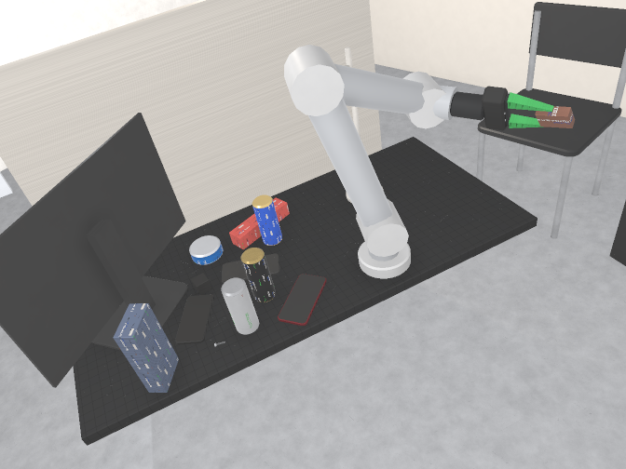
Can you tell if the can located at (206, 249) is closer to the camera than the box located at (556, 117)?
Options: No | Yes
No

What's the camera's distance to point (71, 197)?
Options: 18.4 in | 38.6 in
38.6 in

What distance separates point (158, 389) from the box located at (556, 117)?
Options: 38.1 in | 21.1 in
38.1 in

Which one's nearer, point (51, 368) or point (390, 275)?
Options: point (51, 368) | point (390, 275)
point (51, 368)

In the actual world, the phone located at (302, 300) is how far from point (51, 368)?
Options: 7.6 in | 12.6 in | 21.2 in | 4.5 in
21.2 in

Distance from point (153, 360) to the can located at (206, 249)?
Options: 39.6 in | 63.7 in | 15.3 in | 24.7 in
15.3 in

